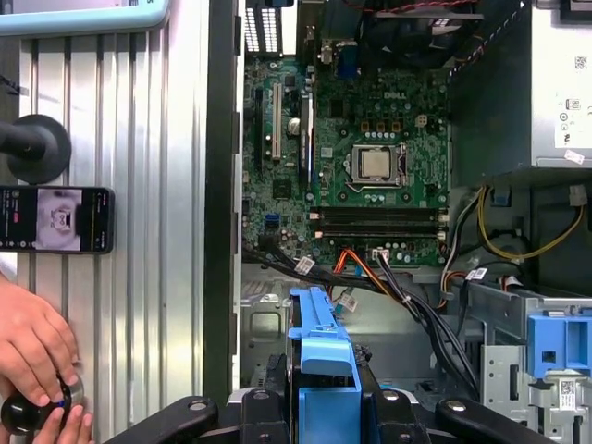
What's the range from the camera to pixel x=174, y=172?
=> 44.2 cm
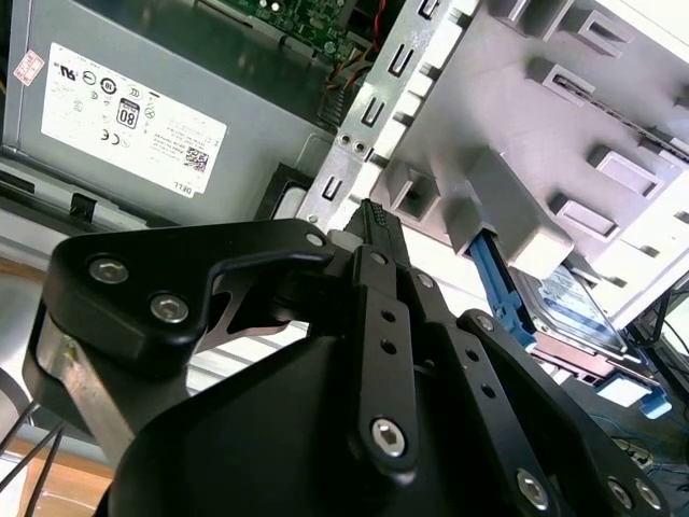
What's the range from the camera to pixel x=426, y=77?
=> 32.2 cm
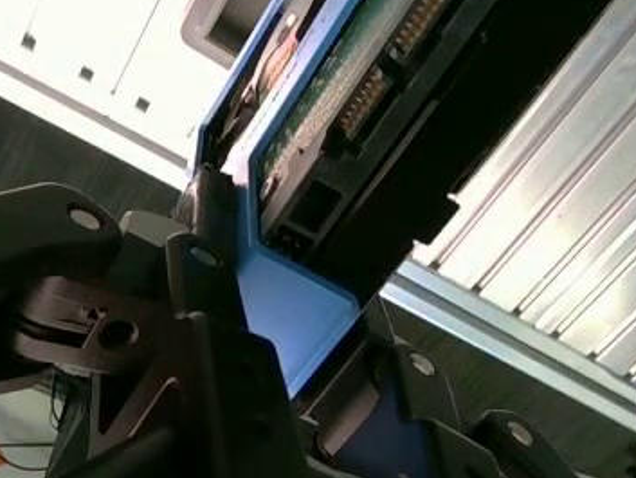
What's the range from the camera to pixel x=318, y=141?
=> 12.6 cm
